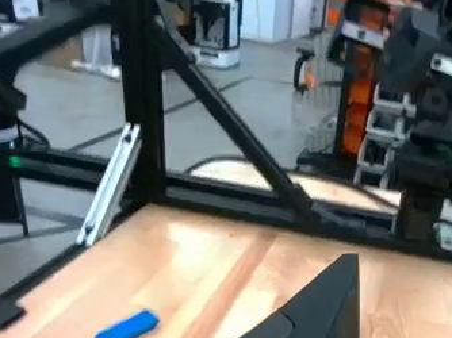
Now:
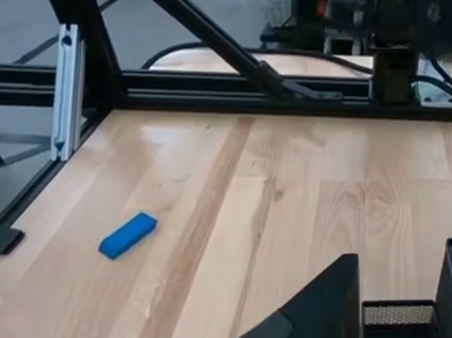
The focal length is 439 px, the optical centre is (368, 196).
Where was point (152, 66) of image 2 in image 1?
[194, 171]
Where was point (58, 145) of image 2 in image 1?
[87, 229]
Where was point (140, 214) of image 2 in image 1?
[143, 311]
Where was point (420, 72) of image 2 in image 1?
[443, 215]
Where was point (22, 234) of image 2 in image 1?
[24, 312]
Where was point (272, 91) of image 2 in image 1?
[300, 210]
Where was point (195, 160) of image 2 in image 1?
[212, 265]
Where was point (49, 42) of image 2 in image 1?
[108, 135]
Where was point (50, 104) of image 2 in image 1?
[93, 191]
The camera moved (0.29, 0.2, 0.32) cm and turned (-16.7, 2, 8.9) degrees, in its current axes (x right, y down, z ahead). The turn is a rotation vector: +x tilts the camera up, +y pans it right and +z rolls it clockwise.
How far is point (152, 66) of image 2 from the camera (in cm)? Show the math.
In image 1: (194, 171)
Lens distortion: small
Without the rotation = (194, 171) rotated by (16.7, -2, -8.9) degrees = (154, 67)
Disparity in x = 154 - 152 = 2 px, too small to triangulate
Depth ≈ 61.8 cm
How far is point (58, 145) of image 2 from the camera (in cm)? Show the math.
In image 1: (87, 229)
Lens distortion: small
Without the rotation = (87, 229) rotated by (16.7, -2, -8.9) degrees = (62, 146)
Disparity in x = 62 - 58 = 4 px, too small to triangulate
Depth ≈ 47.3 cm
